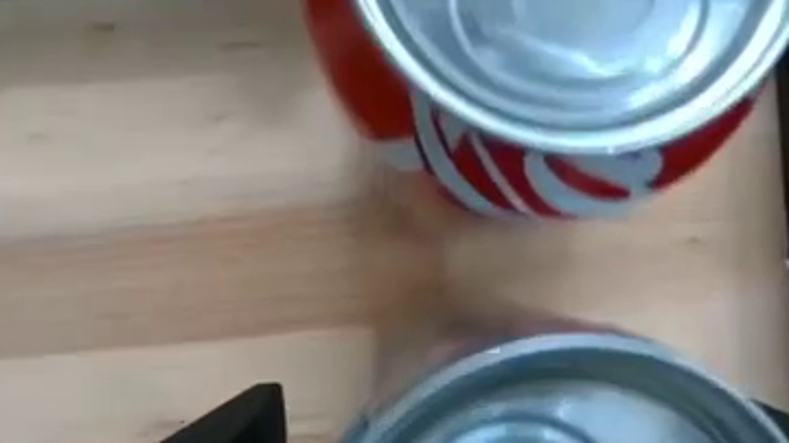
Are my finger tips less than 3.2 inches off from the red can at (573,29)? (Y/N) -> Y
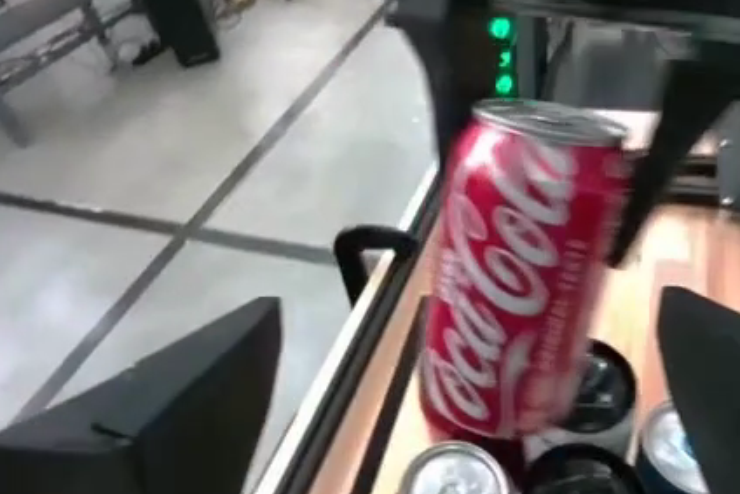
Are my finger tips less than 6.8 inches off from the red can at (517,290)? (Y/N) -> Y
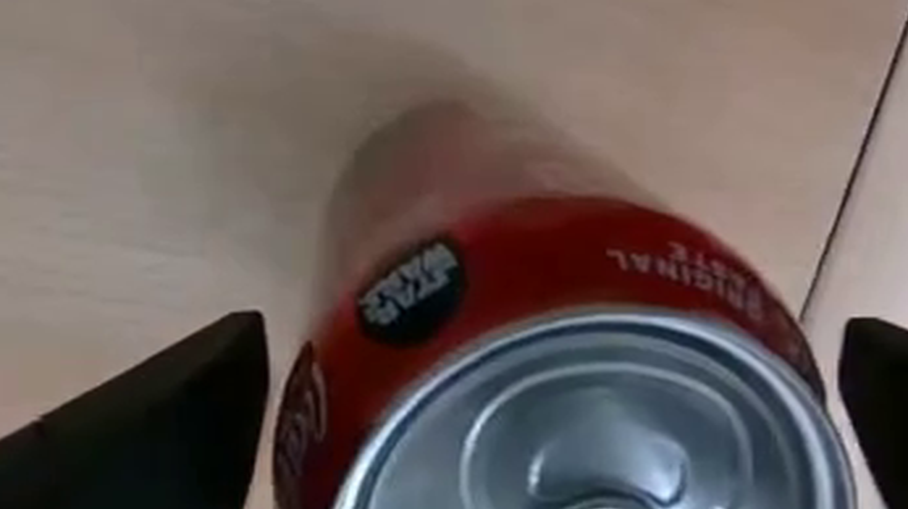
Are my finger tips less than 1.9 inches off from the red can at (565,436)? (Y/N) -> Y
